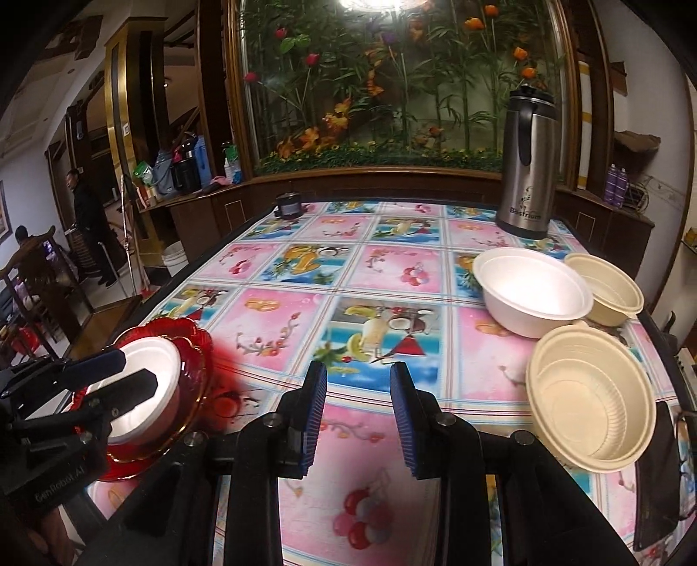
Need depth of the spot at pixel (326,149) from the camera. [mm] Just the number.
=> 1252
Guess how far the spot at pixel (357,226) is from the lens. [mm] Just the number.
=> 534
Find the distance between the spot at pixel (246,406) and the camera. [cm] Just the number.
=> 21.7
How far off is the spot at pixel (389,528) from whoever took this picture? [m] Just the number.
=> 0.129
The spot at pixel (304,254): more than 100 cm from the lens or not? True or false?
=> false
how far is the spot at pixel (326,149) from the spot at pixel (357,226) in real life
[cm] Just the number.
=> 97.7
